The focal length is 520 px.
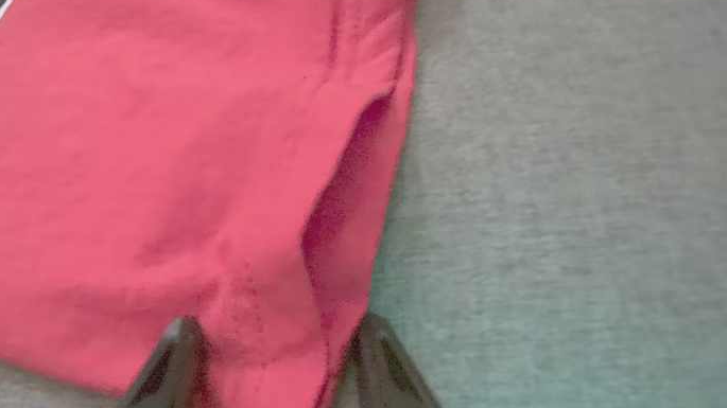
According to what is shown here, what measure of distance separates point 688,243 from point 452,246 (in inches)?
1.67

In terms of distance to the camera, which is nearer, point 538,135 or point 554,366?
point 554,366

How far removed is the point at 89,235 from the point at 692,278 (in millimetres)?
119

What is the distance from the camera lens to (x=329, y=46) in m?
0.146

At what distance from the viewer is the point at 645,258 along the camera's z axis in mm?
106

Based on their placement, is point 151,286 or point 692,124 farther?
point 692,124

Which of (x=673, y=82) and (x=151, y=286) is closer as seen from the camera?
(x=151, y=286)

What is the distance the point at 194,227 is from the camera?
0.106 meters

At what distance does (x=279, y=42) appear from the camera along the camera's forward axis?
149 millimetres

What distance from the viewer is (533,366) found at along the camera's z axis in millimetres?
93

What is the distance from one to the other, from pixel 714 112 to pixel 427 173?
0.210 feet

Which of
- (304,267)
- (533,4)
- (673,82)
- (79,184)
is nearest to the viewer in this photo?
(304,267)

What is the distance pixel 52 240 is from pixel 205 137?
41mm

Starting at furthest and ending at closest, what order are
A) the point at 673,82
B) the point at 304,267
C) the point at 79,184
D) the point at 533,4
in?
the point at 533,4, the point at 673,82, the point at 79,184, the point at 304,267

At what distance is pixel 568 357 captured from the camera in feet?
0.307

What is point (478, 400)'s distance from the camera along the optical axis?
0.291 feet

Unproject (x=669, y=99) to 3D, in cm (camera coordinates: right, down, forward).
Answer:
(6.7, -2.3, 13.4)

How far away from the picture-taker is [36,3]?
0.576ft

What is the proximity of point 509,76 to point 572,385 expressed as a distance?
79mm

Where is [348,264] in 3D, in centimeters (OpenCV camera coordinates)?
(-0.3, 1.2, 10.2)

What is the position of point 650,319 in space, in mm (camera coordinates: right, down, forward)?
(49, 21, 98)

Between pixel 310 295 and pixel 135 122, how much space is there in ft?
0.237

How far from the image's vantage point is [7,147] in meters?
0.130
